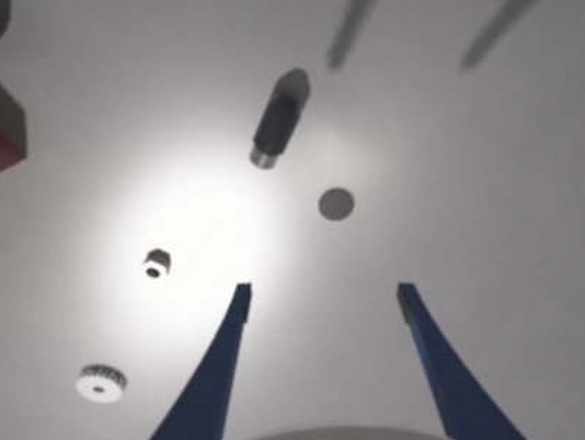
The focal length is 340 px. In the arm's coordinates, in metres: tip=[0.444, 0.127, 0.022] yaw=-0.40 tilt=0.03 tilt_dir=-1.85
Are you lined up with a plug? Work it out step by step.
Plug: pixel (274, 130)
Where the gripper would land: (316, 190)
Gap right in the image ≈ -0.026 m
Gap up in the image ≈ 0.049 m
Image right, in the arm's axes = (cos(yaw), sin(yaw)) = (cos(-0.40), sin(-0.40)) = (0.921, -0.389)
Image up, in the arm's axes = (-sin(yaw), cos(yaw)) = (0.389, 0.921)
Move = gap right · image right + gap up · image up = -0.026 · (0.921, -0.389) + 0.049 · (0.389, 0.921) = (-0.005, 0.055) m
New position = tip + move = (0.444, 0.127) + (-0.005, 0.055) = (0.439, 0.182) m
Distance to move = √((-0.005)² + 0.055²) = 0.055 m
Lined up (within 0.02 m)? 0.055 ≥ 0.02, so no
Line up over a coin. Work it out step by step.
Coin: pixel (336, 204)
Where the gripper would land: (316, 190)
Gap right in the image ≈ 0.014 m
Gap up in the image ≈ -0.010 m
Image right, in the arm's axes = (cos(yaw), sin(yaw)) = (cos(-0.40), sin(-0.40)) = (0.921, -0.389)
Image up, in the arm's axes = (-sin(yaw), cos(yaw)) = (0.389, 0.921)
Move = gap right · image right + gap up · image up = 0.014 · (0.921, -0.389) + (-0.010) · (0.389, 0.921) = (0.009, -0.015) m
New position = tip + move = (0.444, 0.127) + (0.009, -0.015) = (0.453, 0.112) m
Distance to move = √(0.009² + (-0.015)²) = 0.017 m
Lined up before moving (within 0.02 m)? 0.017 < 0.02, so yes
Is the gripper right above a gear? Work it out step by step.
Gear: pixel (100, 384)
Where the gripper would land: (316, 190)
Gap right in the image ≈ -0.212 m
Gap up in the image ≈ -0.211 m
Image right, in the arm's axes = (cos(yaw), sin(yaw)) = (cos(-0.40), sin(-0.40)) = (0.921, -0.389)
Image up, in the arm's axes = (-sin(yaw), cos(yaw)) = (0.389, 0.921)
Move = gap right · image right + gap up · image up = -0.212 · (0.921, -0.389) + (-0.211) · (0.389, 0.921) = (-0.277, -0.112) m
New position = tip + move = (0.444, 0.127) + (-0.277, -0.112) = (0.167, 0.015) m
Distance to move = √((-0.277)² + (-0.112)²) = 0.299 m
Lined up (within 0.02 m)? 0.299 ≥ 0.02, so no
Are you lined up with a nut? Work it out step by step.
Nut: pixel (152, 271)
Where the gripper would land: (316, 190)
Gap right in the image ≈ -0.130 m
Gap up in the image ≈ -0.071 m
Image right, in the arm's axes = (cos(yaw), sin(yaw)) = (cos(-0.40), sin(-0.40)) = (0.921, -0.389)
Image up, in the arm's axes = (-sin(yaw), cos(yaw)) = (0.389, 0.921)
Move = gap right · image right + gap up · image up = -0.130 · (0.921, -0.389) + (-0.071) · (0.389, 0.921) = (-0.147, -0.015) m
New position = tip + move = (0.444, 0.127) + (-0.147, -0.015) = (0.297, 0.112) m
Distance to move = √((-0.147)² + (-0.015)²) = 0.148 m
Lined up (within 0.02 m)? 0.148 ≥ 0.02, so no
